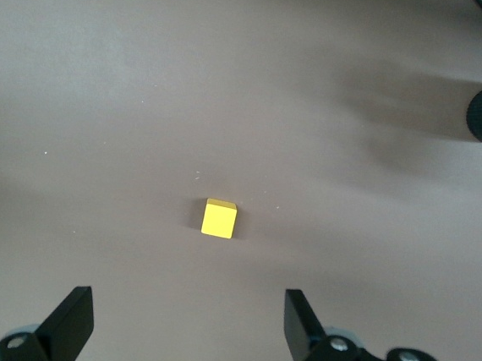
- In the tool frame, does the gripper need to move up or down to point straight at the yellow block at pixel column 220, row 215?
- down
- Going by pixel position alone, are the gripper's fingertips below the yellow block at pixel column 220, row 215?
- yes
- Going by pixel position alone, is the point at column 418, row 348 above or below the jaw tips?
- below
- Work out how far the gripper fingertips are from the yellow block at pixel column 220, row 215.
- 358mm
